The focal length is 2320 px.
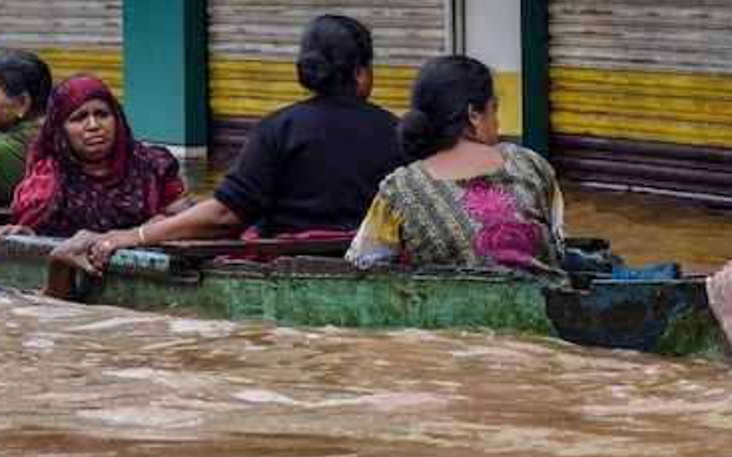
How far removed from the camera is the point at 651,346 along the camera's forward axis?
793 centimetres

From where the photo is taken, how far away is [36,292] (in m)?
9.67

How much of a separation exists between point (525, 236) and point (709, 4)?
606 cm

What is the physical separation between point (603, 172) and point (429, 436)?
26.7 ft

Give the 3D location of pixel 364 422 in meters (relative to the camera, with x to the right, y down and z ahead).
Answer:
(-0.01, 0.59, 7.10)

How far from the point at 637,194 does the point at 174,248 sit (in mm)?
5907

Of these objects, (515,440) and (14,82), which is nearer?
(515,440)

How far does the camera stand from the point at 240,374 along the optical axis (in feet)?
26.4

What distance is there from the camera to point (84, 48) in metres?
19.5

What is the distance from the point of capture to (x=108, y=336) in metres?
8.90

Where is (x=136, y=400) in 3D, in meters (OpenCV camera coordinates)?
(-0.75, 0.56, 7.58)

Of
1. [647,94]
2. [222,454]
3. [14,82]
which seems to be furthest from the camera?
[647,94]

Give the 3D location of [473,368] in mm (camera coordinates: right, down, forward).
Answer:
(370, 480, 7950)

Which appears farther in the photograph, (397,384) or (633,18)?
(633,18)

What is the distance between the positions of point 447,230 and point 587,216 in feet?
18.1

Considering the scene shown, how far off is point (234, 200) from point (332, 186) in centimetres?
38

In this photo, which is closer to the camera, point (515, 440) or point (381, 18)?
point (515, 440)

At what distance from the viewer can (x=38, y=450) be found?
674cm

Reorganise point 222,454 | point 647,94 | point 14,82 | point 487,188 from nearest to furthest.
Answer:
point 222,454 → point 487,188 → point 14,82 → point 647,94

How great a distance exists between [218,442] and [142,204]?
10.4 feet

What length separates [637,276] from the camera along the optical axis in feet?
27.1

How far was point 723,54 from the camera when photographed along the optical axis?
1380 centimetres

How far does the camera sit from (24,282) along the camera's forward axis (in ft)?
32.0
